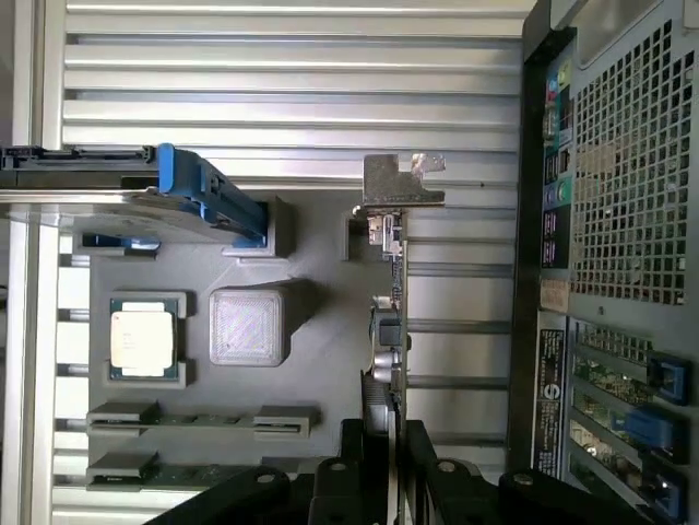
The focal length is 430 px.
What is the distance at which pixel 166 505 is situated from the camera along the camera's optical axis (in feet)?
1.002

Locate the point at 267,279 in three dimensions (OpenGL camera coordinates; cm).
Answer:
(-5.6, -0.8, -29.7)

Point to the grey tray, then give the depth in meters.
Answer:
(329, 361), 0.295 meters

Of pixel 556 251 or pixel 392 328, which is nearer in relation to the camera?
pixel 392 328

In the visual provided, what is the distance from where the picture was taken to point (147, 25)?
1.011 feet

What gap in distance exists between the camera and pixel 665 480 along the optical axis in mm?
156

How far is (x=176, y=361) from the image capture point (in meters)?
0.287

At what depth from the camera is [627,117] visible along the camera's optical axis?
192mm

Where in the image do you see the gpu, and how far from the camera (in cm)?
(391,329), 13.9 cm

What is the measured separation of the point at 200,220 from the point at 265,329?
0.210 feet

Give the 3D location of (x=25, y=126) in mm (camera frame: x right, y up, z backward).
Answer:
(-236, 103, -311)

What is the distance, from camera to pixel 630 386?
0.646 feet

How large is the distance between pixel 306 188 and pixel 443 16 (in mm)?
155

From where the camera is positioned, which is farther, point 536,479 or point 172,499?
point 172,499

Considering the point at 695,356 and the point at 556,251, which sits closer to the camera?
the point at 695,356

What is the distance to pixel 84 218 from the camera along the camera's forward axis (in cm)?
19.1

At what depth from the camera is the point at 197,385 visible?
29.7 cm

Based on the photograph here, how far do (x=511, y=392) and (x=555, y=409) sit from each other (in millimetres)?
29

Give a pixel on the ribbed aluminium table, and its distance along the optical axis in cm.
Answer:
(294, 89), 30.4 cm

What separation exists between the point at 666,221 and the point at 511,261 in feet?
0.449
